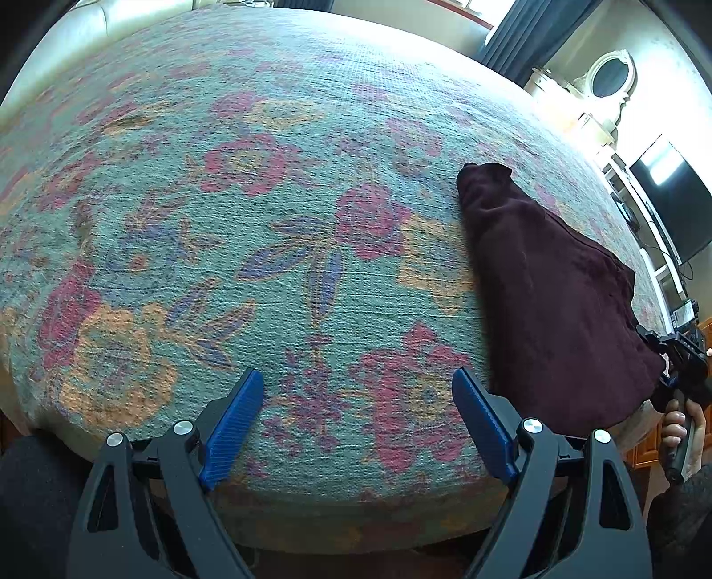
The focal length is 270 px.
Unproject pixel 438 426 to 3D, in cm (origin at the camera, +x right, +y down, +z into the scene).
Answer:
(4.3, 6.9, 13.0)

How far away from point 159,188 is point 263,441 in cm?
17.5

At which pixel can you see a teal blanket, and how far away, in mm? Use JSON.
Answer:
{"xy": [178, 250], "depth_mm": 128}

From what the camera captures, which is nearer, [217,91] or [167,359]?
[167,359]

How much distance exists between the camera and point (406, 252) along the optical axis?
0.175m

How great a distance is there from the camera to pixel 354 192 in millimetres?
186

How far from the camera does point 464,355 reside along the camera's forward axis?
15.5 cm

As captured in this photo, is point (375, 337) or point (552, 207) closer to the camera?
point (375, 337)

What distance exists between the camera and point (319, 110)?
237mm

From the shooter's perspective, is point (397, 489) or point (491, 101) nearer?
point (397, 489)

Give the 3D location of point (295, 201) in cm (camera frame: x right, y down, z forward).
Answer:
(-4.1, -6.3, 16.7)

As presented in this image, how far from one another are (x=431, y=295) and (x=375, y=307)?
40 millimetres

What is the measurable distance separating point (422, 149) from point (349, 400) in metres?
0.252

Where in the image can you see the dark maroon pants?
(548,294)

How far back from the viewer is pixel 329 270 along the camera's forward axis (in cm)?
15.1

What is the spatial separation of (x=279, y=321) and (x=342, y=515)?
0.341ft

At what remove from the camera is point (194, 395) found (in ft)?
0.335

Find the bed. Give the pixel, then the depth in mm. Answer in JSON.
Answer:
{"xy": [276, 187], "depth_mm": 170}

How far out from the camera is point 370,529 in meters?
0.104

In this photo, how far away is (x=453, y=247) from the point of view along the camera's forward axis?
0.192 m
